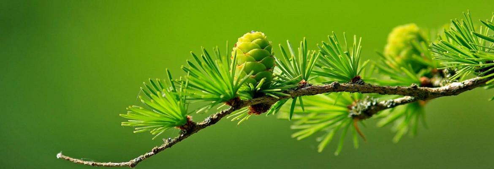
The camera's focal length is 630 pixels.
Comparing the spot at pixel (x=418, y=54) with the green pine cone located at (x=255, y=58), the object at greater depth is the spot at pixel (x=418, y=54).
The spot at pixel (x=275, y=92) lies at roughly 30.3 centimeters from the camera.
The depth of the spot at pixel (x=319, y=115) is 39.9 centimeters.
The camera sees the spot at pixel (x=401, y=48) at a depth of 39.7 centimeters.
